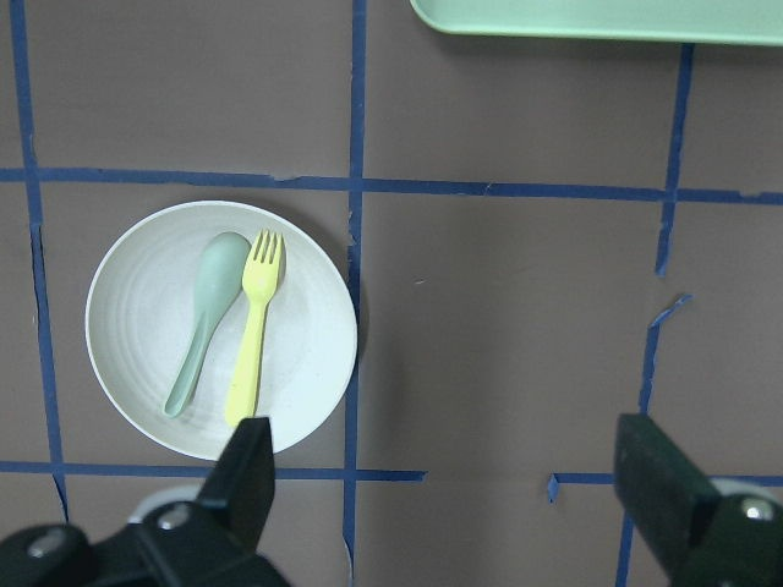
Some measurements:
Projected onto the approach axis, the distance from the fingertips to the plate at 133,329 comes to 27 centimetres.
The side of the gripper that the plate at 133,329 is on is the left.
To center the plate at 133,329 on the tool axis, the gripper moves 22 centimetres to the left and 5 centimetres down.
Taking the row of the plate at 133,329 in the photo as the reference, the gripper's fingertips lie below it.
